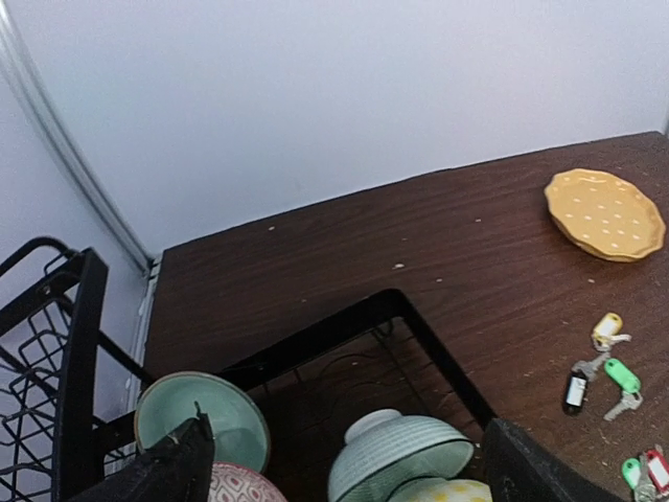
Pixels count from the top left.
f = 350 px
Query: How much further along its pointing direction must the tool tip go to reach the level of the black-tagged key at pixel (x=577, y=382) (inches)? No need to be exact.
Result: About 6 inches
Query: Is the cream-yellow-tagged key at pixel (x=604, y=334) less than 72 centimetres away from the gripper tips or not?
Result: Yes
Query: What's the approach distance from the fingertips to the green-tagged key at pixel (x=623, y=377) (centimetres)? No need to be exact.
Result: About 14 centimetres
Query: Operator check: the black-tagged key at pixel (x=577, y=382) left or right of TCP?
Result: Right
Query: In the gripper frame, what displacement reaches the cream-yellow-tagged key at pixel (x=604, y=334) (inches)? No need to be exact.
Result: Right 11 inches, down 5 inches, forward 8 inches
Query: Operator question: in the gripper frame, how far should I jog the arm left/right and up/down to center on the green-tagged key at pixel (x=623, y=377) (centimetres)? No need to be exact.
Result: Right 29 centimetres, down 14 centimetres
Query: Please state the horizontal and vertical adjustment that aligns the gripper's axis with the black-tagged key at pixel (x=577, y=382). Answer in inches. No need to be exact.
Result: Right 9 inches, down 6 inches
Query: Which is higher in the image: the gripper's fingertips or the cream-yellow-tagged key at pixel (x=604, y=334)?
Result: The cream-yellow-tagged key at pixel (x=604, y=334)
